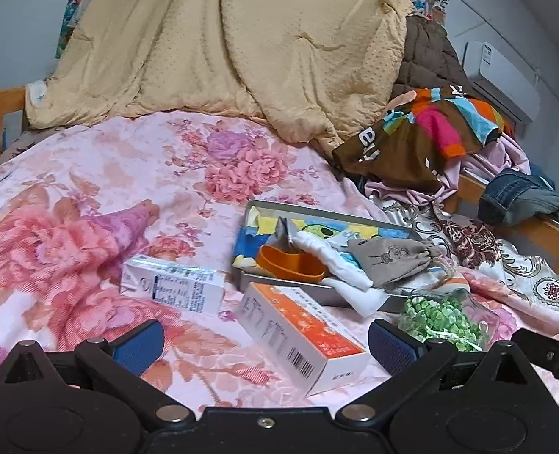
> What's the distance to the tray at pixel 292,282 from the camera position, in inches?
15.2 in.
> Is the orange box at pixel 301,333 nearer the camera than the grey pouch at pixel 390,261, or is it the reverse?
The orange box.
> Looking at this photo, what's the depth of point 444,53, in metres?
1.010 m.
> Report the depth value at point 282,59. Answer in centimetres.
106.5 cm.
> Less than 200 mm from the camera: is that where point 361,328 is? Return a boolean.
False
